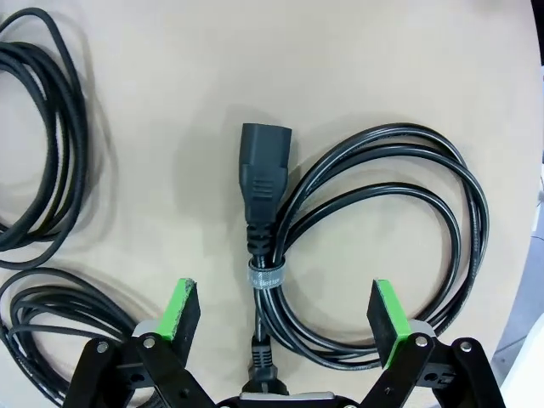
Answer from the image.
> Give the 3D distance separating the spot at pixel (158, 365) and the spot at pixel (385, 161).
Around 14.0 cm
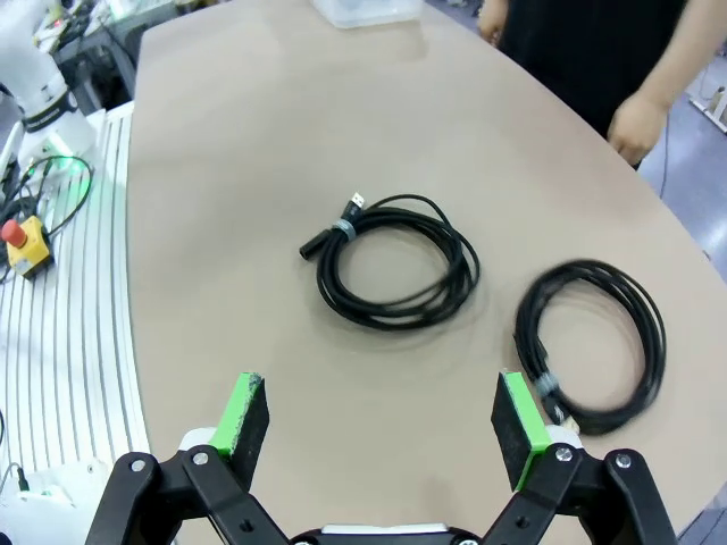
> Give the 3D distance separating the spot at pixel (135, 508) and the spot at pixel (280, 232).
Around 33.8 cm
